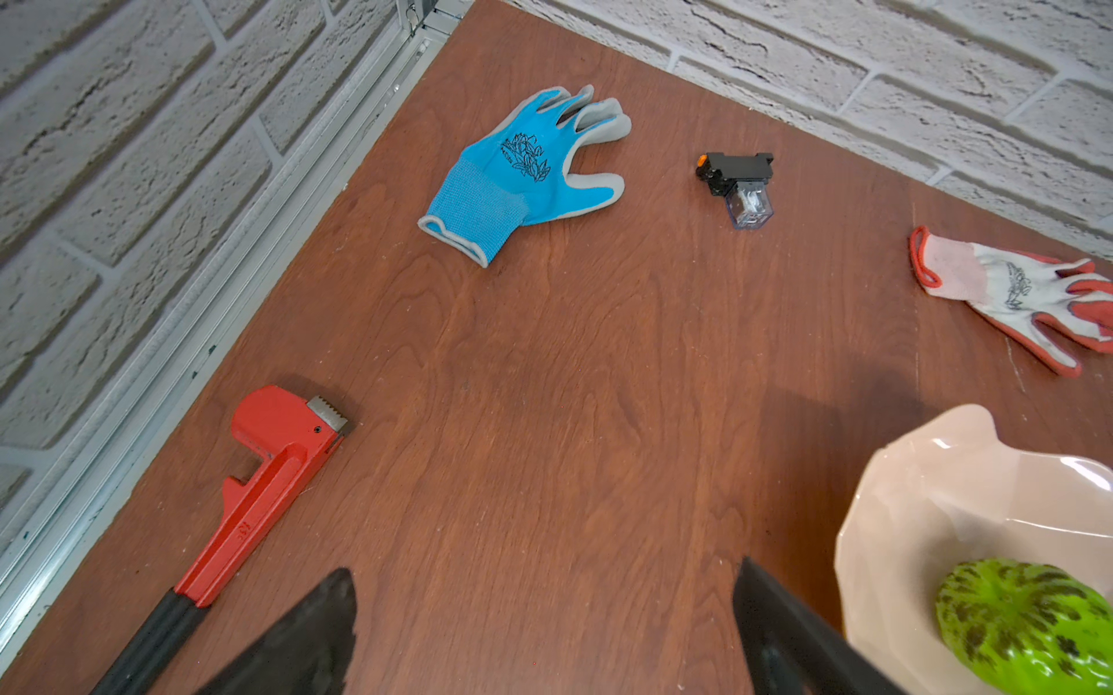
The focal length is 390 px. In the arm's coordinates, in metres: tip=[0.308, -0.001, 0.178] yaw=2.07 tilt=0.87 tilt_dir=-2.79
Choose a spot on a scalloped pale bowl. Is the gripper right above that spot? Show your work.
Scalloped pale bowl: pixel (956, 498)
Going straight down, the gripper lands at: (505, 546)
Error right in the image ≈ 0.333 m
Error up in the image ≈ 0.027 m
Image right, in the arm's axes = (cos(yaw), sin(yaw)) = (cos(2.07), sin(2.07)) = (-0.479, 0.878)
Image up, in the arm's axes = (-sin(yaw), cos(yaw)) = (-0.878, -0.479)
Move = error right × image right + error up × image up = 0.333 × (-0.479, 0.878) + 0.027 × (-0.878, -0.479) = (-0.183, 0.279) m
New position = tip + move = (0.308, -0.001) + (-0.183, 0.279) = (0.125, 0.278) m
Distance to move = √((-0.183)² + 0.279²) = 0.334 m
Lined up (within 0.02 m)? 0.334 ≥ 0.02, so no
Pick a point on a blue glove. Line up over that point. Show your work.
Blue glove: pixel (504, 189)
Going straight down, the gripper lands at: (505, 546)
Error right in the image ≈ -0.011 m
Error up in the image ≈ 0.255 m
Image right, in the arm's axes = (cos(yaw), sin(yaw)) = (cos(2.07), sin(2.07)) = (-0.479, 0.878)
Image up, in the arm's axes = (-sin(yaw), cos(yaw)) = (-0.878, -0.479)
Move = error right × image right + error up × image up = -0.011 × (-0.479, 0.878) + 0.255 × (-0.878, -0.479) = (-0.219, -0.132) m
New position = tip + move = (0.308, -0.001) + (-0.219, -0.132) = (0.089, -0.133) m
Distance to move = √((-0.219)² + (-0.132)²) = 0.256 m
Lined up to begin with (within 0.02 m)? 0.256 ≥ 0.02, so no
